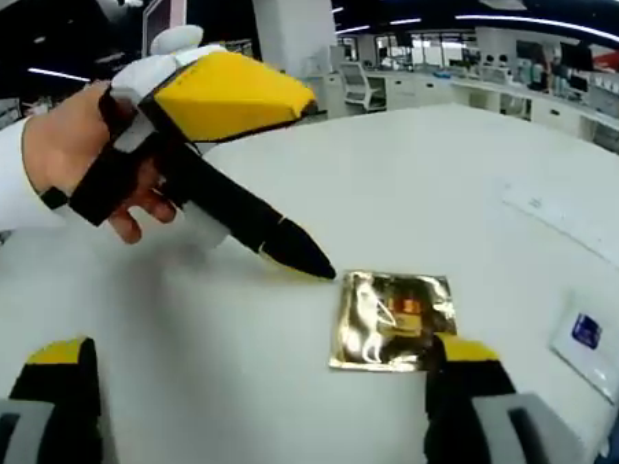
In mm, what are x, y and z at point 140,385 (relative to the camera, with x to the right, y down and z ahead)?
(-78, 77, 108)

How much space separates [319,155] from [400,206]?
0.172 m

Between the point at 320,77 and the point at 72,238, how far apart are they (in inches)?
147.96

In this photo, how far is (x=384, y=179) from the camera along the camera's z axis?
0.294 m

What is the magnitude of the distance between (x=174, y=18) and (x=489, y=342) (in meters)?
0.729

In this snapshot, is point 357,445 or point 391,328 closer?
point 357,445

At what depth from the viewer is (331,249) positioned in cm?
19.8

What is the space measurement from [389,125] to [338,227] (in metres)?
0.371

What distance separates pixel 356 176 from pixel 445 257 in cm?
15.4

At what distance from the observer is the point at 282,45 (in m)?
3.553

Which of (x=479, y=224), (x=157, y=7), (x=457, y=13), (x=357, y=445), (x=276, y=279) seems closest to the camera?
(x=357, y=445)

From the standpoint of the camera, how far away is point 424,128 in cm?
48.2

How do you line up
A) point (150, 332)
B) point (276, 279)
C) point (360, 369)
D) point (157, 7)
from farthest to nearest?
1. point (157, 7)
2. point (276, 279)
3. point (150, 332)
4. point (360, 369)

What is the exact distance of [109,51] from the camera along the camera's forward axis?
3276 mm

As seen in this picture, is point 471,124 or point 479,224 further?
point 471,124

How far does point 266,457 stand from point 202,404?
0.038m

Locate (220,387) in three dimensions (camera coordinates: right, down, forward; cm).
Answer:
(-3.7, 7.1, 11.2)

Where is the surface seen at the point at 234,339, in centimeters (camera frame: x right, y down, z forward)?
(-3.7, 5.5, 13.6)

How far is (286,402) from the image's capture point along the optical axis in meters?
0.106

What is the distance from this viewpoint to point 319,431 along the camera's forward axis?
3.69 inches

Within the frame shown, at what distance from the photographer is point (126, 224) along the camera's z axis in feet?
0.532

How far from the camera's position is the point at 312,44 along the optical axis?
3.671m

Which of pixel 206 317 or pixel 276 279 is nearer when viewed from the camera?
pixel 206 317
